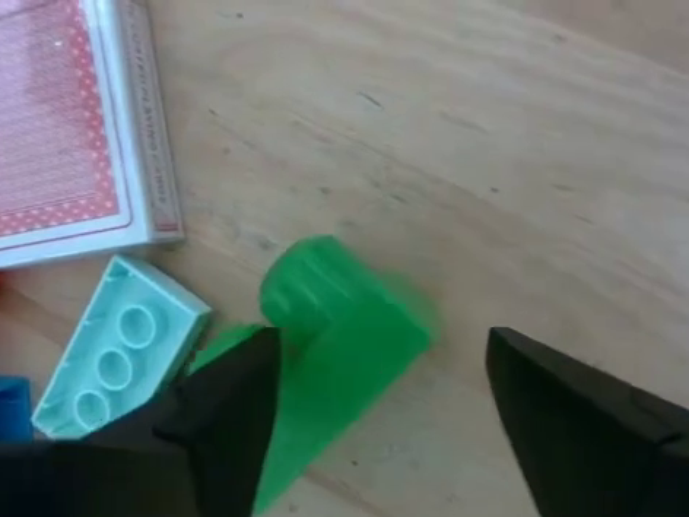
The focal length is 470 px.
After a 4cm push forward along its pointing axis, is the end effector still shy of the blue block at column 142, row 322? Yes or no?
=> no
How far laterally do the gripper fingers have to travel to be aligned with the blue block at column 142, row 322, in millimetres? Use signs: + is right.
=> -68
